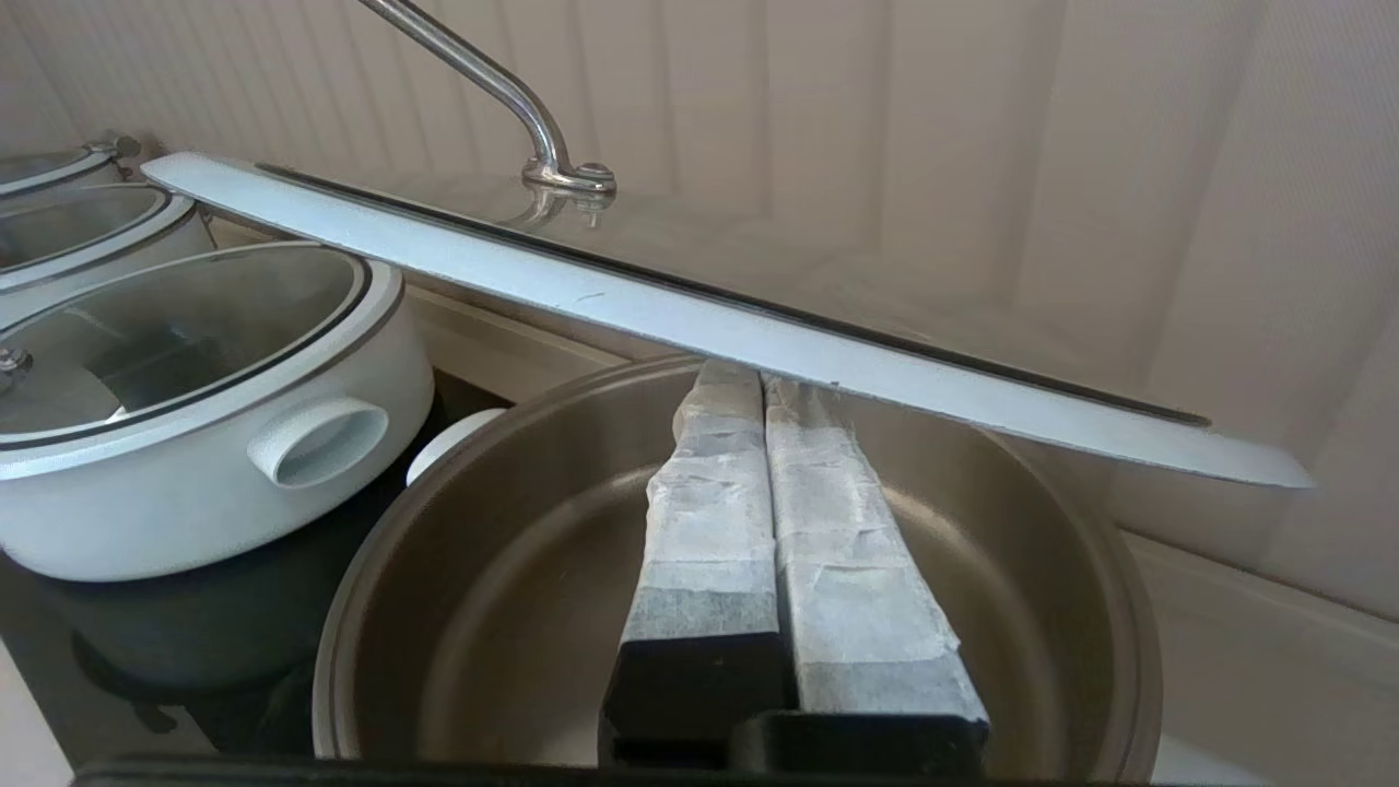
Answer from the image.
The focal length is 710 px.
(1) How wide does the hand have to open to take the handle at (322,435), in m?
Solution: about 0.053 m
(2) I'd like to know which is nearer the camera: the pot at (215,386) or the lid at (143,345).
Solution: the pot
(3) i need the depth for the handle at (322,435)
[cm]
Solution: about 47.6 cm
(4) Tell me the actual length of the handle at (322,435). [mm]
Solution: about 81 mm
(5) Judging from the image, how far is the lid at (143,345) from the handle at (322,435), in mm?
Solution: about 272 mm
